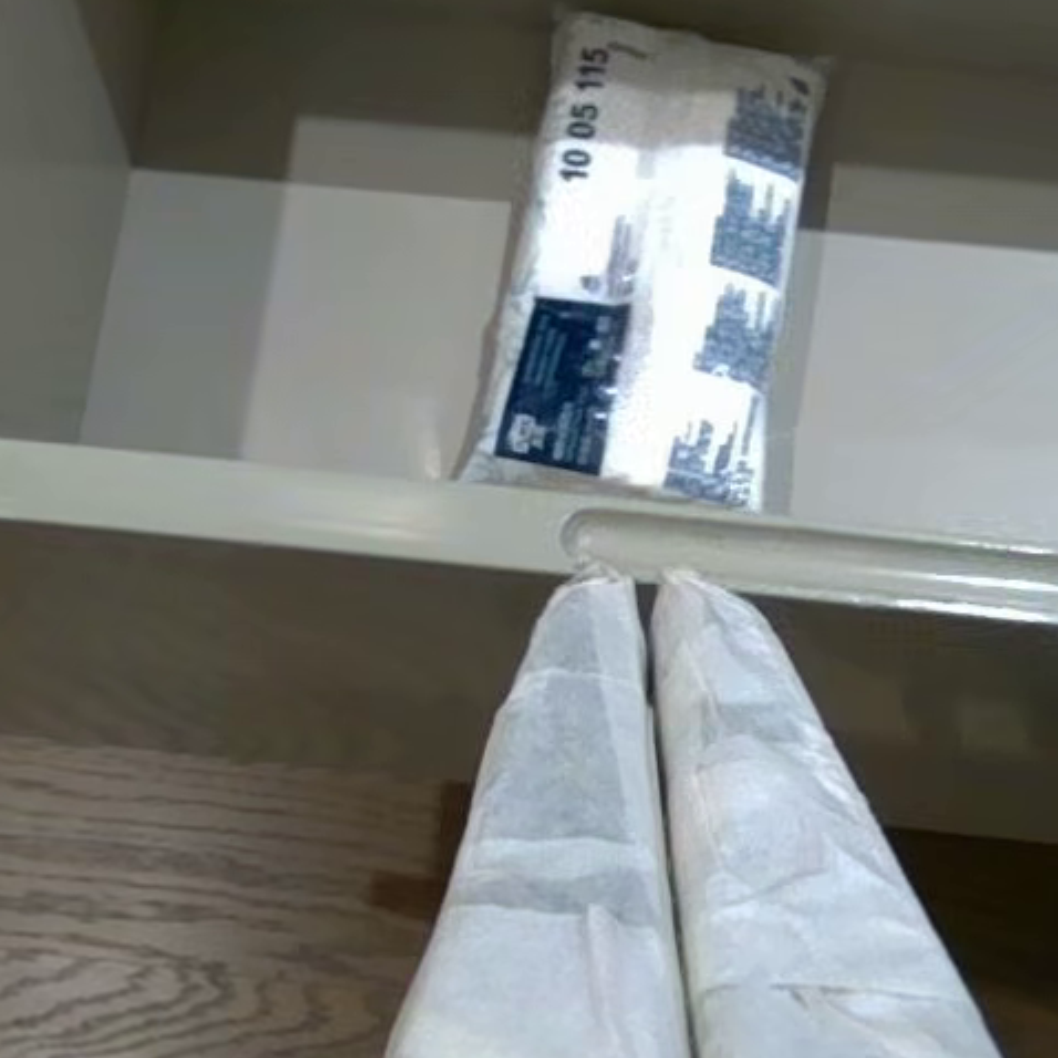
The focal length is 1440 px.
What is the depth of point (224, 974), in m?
0.870
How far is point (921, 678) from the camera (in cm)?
33.8
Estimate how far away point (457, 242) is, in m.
0.559
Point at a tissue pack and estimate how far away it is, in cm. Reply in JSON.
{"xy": [654, 257], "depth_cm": 51.3}
